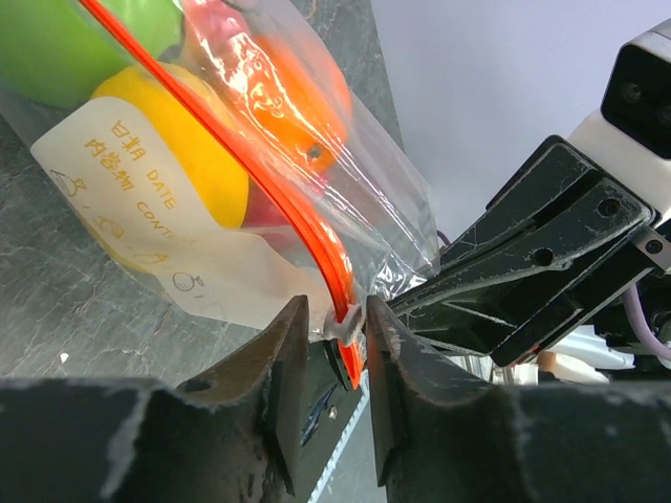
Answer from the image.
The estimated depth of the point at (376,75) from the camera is 581 millimeters.
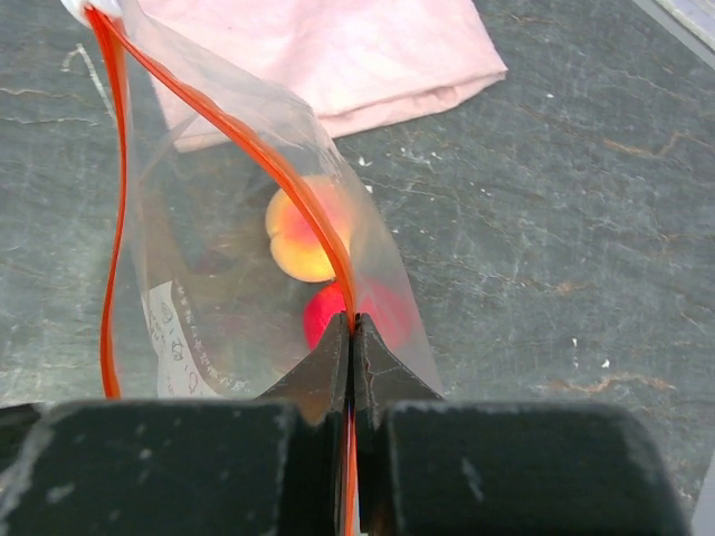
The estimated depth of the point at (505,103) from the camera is 435 millimeters.
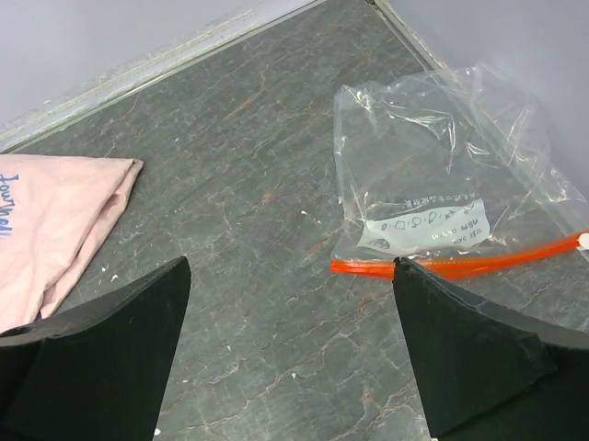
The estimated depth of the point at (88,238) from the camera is 497 millimeters.
